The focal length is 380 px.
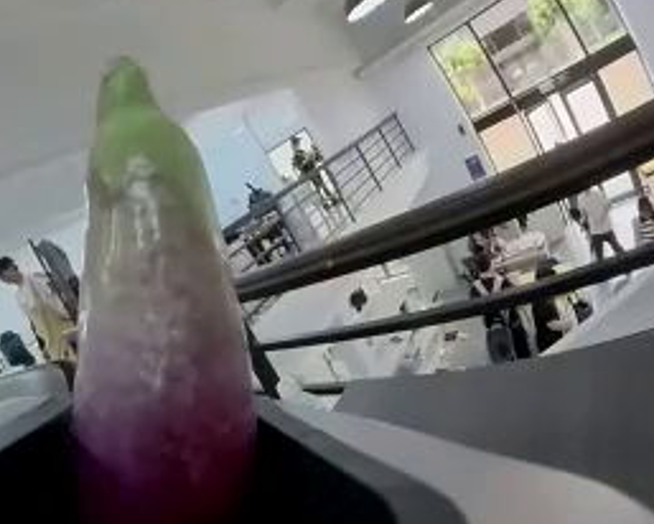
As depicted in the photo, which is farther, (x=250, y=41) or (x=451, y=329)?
(x=451, y=329)

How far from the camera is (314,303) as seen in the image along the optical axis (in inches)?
155.29

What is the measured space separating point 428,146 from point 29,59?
6.668 meters

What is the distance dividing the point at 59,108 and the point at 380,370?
3994mm

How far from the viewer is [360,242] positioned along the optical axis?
863mm

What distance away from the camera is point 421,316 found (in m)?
0.912

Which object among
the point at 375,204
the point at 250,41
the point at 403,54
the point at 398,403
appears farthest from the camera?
the point at 403,54

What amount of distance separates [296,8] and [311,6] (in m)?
0.388

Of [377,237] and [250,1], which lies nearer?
[377,237]

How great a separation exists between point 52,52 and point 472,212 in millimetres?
3145

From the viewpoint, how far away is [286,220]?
4635mm

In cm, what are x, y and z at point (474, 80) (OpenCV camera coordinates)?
(281.3, -310.1, 685.3)

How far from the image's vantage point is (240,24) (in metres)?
4.355

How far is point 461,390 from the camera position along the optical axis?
698 mm

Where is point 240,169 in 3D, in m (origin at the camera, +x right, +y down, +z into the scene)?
(-1.207, -1.360, 5.486)

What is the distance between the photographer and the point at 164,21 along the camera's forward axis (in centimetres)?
330.7

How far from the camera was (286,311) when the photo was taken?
3.668 metres

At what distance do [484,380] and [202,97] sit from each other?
3680mm

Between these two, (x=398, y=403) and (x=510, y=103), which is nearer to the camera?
(x=398, y=403)

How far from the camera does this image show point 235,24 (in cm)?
426.5

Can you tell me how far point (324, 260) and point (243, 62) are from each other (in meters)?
4.152

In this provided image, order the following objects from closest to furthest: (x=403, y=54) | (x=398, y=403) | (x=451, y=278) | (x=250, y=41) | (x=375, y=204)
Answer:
(x=398, y=403) < (x=250, y=41) < (x=375, y=204) < (x=403, y=54) < (x=451, y=278)

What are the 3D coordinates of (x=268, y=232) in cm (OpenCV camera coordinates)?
(-65.7, -33.5, 448.9)
